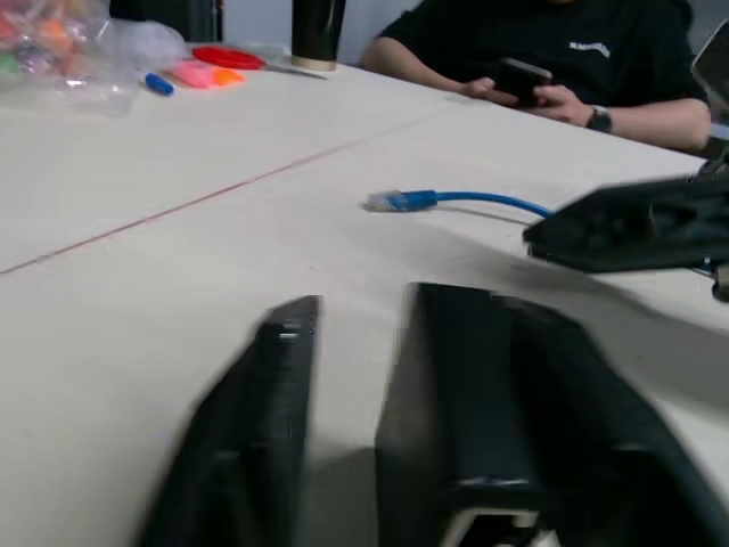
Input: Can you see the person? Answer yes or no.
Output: yes
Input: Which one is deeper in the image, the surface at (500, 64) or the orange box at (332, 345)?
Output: This image doesn't seem to have an orange box in it.
